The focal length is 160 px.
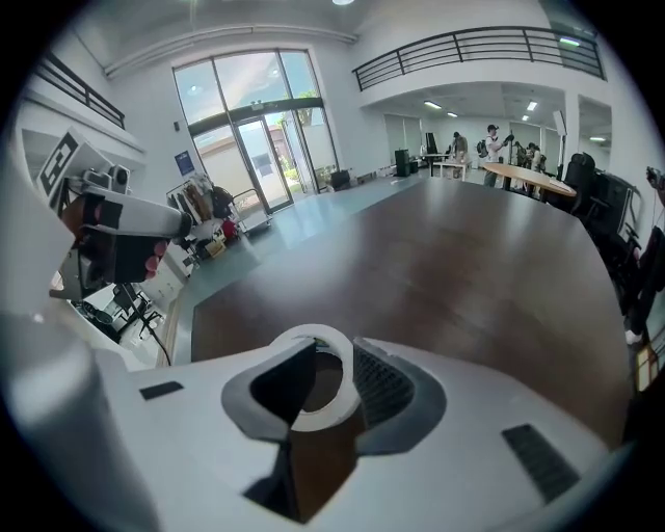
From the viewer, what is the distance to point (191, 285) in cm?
229.0

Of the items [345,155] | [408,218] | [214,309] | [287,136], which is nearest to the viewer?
[214,309]

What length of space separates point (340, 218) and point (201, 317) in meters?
2.758

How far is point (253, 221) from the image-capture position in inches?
123.73

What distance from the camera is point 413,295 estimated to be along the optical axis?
9.14 inches

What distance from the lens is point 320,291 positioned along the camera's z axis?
0.288 meters

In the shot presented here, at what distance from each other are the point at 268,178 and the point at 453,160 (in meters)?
5.026

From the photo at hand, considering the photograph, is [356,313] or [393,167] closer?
[356,313]

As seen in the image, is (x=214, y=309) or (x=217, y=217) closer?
(x=214, y=309)

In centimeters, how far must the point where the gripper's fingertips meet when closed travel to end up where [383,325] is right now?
13.6

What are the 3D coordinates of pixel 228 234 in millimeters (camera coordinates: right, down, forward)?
(-2238, -626, 3065)

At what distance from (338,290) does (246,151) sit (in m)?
4.440

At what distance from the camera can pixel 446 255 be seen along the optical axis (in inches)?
11.02

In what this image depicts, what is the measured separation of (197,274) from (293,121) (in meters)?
4.453

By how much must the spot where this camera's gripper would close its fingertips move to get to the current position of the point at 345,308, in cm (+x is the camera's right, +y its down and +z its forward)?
(3.1, 2.0, 14.1)

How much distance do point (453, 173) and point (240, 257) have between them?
6428mm

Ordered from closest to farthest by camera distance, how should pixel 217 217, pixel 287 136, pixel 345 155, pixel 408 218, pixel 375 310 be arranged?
pixel 375 310, pixel 408 218, pixel 217 217, pixel 287 136, pixel 345 155

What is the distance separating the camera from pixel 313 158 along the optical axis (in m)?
4.071

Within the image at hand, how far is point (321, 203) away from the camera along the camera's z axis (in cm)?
382.5

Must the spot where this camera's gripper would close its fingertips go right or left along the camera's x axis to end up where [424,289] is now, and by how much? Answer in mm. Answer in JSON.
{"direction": "right", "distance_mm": 162}

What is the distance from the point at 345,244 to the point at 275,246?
2394mm

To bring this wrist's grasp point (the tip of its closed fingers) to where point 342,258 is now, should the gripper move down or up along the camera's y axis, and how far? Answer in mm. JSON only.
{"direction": "up", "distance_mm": 64}

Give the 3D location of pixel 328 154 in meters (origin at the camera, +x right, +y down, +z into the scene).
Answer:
(-0.045, -3.315, 4.241)

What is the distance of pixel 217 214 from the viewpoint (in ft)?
9.479

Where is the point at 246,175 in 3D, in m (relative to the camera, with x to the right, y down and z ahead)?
(-2.067, -2.176, 3.331)

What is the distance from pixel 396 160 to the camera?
4.990 metres

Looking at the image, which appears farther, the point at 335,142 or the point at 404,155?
the point at 404,155
